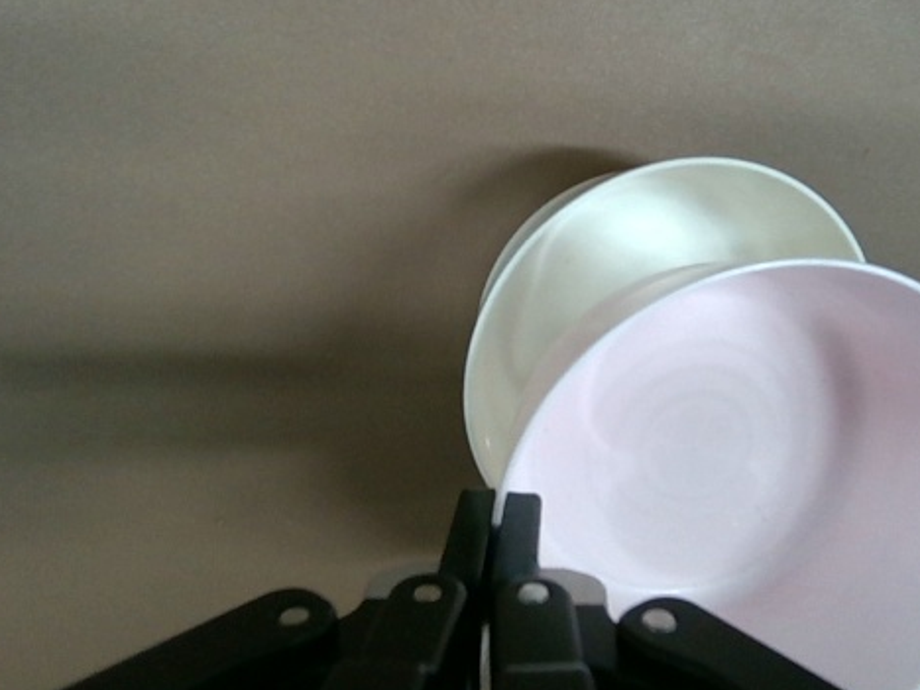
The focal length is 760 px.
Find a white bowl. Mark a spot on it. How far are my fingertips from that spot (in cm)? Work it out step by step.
Where the fingertips would meet: pixel (498, 567), depth ≈ 16.4 cm
White bowl: pixel (616, 230), depth ≈ 22.1 cm
Ahead = object depth - fingertip depth = 22.1 - 16.4 = 5.7 cm
Right of the fingertips ≈ 3.0 cm
Down from the fingertips ≈ -7.6 cm
Distance = √(ahead² + right² + down²) = √(5.7² + 3.0² + (-7.6)²) = 10.0 cm
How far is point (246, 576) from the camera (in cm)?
23.0
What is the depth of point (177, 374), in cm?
20.9
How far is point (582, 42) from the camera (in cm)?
21.1
